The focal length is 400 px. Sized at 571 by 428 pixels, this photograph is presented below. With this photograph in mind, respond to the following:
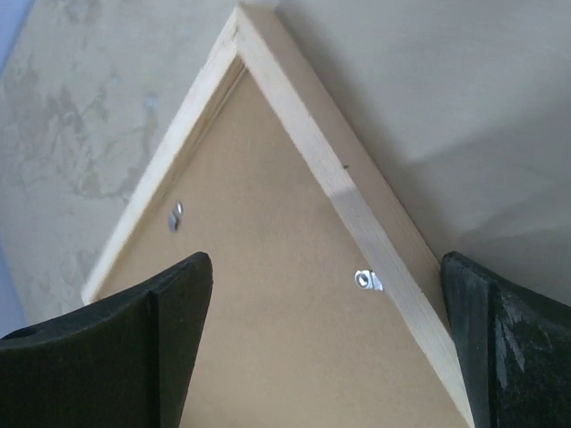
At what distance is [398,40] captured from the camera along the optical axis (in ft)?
0.46

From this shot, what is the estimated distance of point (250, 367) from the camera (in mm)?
246

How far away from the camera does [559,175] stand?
4.43 inches

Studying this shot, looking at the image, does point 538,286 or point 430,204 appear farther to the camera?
point 430,204

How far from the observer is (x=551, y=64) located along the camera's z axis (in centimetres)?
10.8

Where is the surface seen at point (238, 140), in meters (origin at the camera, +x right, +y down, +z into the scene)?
(-0.023, -0.038, 0.208)

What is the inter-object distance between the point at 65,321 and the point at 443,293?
11.7cm

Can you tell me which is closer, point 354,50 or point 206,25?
point 354,50

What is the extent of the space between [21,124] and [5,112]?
0.05 metres

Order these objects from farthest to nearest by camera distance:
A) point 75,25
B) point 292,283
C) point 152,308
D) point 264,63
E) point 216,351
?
1. point 75,25
2. point 216,351
3. point 292,283
4. point 264,63
5. point 152,308

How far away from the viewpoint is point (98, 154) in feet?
1.13

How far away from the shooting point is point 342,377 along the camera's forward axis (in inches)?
7.55

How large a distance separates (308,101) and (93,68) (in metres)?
0.23

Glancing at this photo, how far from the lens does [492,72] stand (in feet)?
0.39

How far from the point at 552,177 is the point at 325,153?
0.262ft

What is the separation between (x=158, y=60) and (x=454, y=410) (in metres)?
0.25

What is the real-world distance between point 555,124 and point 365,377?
0.13 metres

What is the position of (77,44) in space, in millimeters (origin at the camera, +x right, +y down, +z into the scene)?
(-160, -131, 326)

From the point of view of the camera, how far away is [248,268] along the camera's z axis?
22.6 cm

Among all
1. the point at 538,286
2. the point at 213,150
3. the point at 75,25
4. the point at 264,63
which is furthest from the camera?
the point at 75,25

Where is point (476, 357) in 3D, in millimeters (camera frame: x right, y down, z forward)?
(55, 41, 106)

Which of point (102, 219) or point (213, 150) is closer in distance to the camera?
point (213, 150)

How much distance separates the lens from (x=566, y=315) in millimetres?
79
